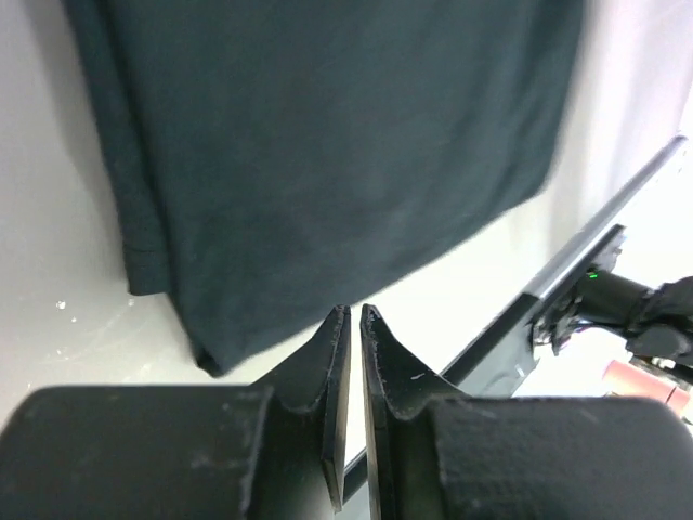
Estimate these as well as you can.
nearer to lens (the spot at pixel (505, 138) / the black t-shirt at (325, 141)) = black t-shirt at (325, 141)
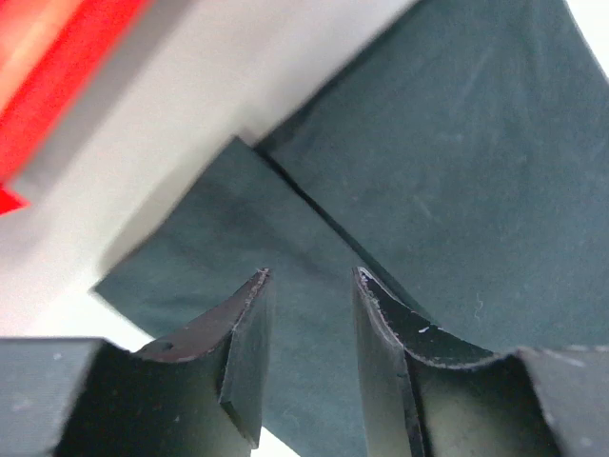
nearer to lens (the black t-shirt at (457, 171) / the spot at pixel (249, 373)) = spot at pixel (249, 373)
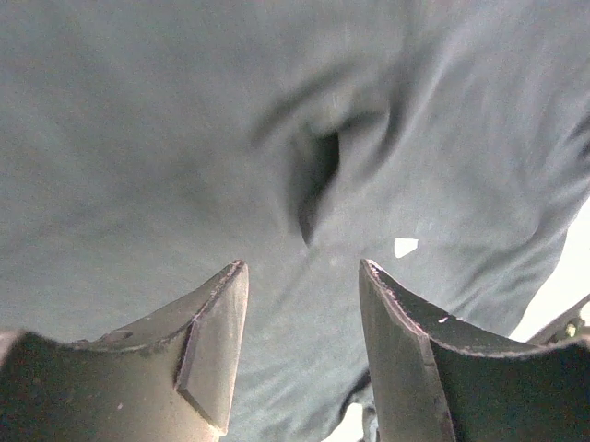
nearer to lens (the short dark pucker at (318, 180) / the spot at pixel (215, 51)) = spot at pixel (215, 51)
